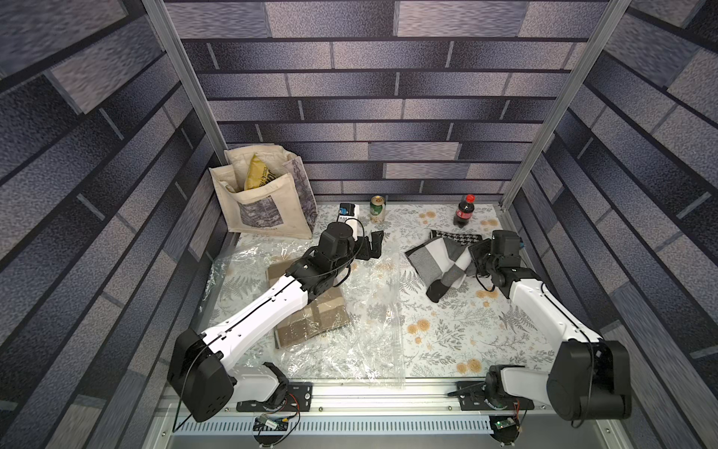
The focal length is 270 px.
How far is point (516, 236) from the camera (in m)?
0.658
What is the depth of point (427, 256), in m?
1.004
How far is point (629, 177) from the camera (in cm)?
68.5
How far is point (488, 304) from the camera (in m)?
0.930
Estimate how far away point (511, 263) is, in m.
0.664
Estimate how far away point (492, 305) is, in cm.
92.7
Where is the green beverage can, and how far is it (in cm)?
(377, 203), 108.6 cm
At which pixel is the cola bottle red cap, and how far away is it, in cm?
(465, 210), 106.8 cm
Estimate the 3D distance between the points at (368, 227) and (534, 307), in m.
0.710
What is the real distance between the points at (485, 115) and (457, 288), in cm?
62.4
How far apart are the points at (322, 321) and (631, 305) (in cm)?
82.5
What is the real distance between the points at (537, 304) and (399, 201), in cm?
81.7
